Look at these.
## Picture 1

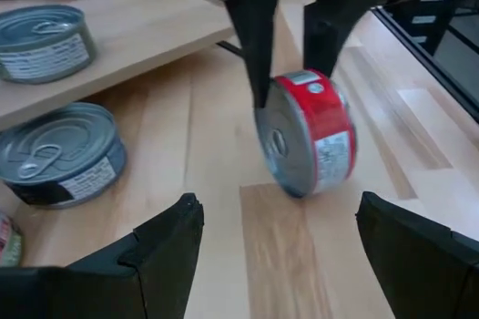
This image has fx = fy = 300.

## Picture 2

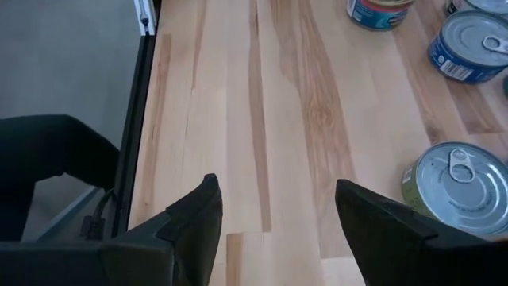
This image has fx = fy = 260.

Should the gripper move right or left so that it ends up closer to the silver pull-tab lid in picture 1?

left

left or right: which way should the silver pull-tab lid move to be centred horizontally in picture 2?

left

